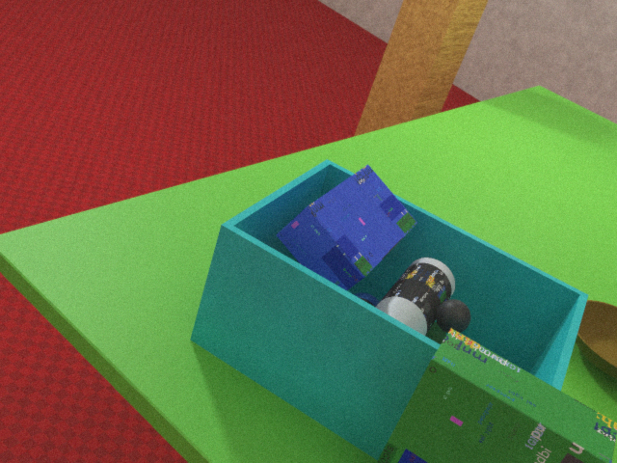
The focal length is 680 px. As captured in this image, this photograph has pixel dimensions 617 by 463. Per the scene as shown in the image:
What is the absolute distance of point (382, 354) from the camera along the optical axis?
694 millimetres

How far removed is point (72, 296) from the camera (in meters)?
0.822

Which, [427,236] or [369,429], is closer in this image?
[369,429]

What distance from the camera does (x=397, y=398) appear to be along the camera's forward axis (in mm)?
706

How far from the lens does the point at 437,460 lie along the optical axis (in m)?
0.630

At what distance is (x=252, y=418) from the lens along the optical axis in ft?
2.451

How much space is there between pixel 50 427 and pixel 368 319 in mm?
1196

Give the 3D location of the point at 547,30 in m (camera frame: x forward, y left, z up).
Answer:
(4.325, -1.513, 1.275)

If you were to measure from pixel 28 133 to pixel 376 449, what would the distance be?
232.8 centimetres

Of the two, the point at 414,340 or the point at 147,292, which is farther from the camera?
the point at 147,292

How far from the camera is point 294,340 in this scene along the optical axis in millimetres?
743

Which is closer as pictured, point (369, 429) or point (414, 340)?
point (414, 340)

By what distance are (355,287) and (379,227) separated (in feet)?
0.631

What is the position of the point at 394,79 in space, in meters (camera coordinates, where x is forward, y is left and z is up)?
(2.040, -0.258, 0.454)

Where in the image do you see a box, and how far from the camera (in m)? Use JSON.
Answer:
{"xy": [348, 229], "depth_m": 0.772}

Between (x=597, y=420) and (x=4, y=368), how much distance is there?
151.7 cm

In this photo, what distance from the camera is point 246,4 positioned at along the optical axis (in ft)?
16.586

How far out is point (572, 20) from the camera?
4.195 m
